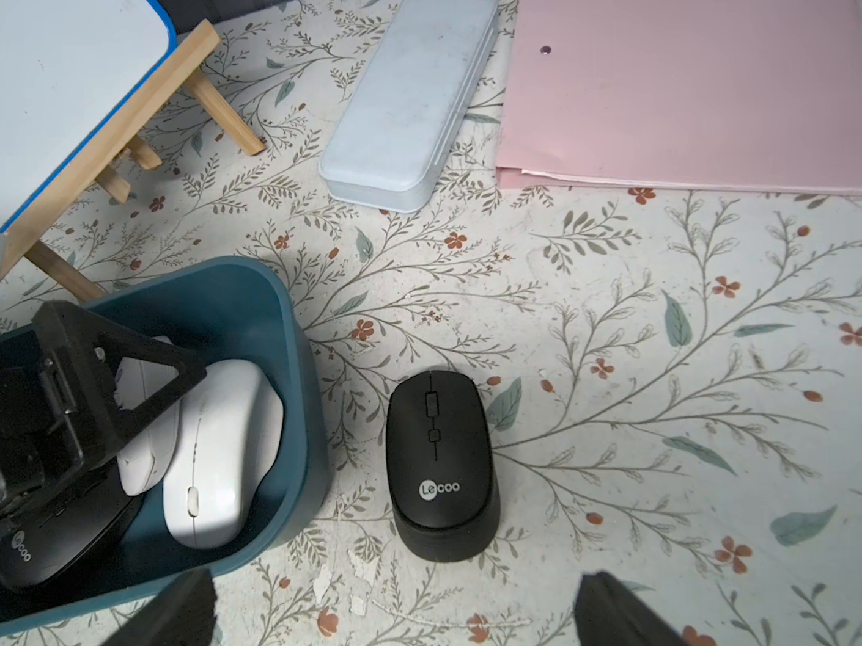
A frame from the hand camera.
Query: How wide do my fingers need to spread to hold the white mouse at (231, 410)?
(A) 10.1 cm
(B) 5.6 cm
(C) 18.4 cm
(D) 3.1 cm
Result: B
Query: Find the depth of the white mouse at (231, 410).
(A) 5.3 cm
(B) 11.5 cm
(C) 25.0 cm
Result: C
